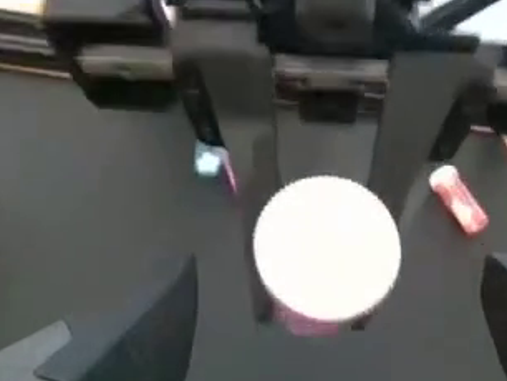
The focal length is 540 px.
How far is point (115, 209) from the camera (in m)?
0.413
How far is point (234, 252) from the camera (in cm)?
40.8
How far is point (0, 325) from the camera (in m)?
0.327
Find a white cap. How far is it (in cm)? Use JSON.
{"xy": [327, 242], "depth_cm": 9.8}
